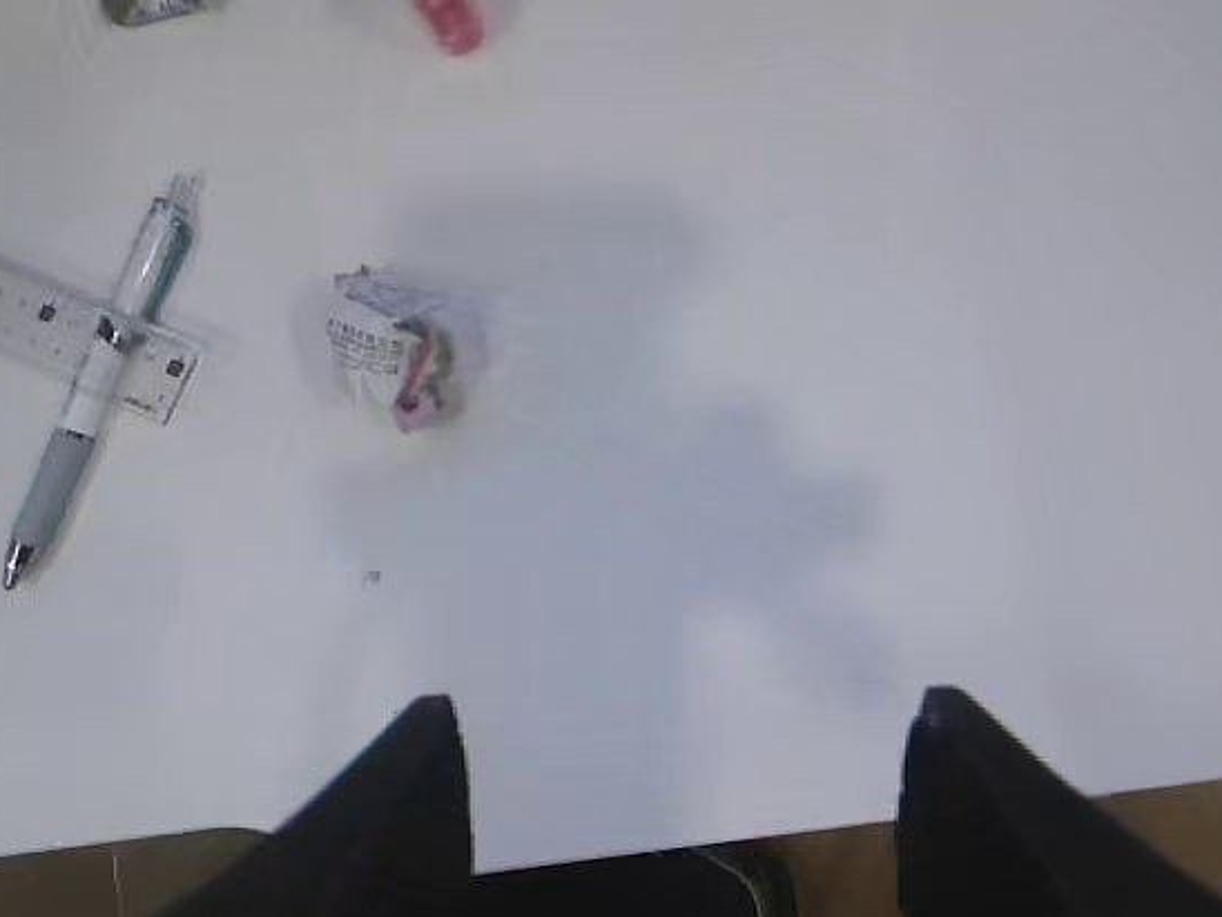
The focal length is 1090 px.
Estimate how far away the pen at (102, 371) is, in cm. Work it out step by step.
Actual span ≈ 14.9 cm
Edge pixels: (5, 582), (193, 178)
Apparent span = sqrt((193 - 5)^2 + (582 - 178)^2) = 446 px
Depth = focal length * actual span / apparent span = 1090 * 14.9 / 446 = 36.4 cm
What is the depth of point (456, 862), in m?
0.11
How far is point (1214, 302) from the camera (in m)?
0.34
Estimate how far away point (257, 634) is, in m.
0.36
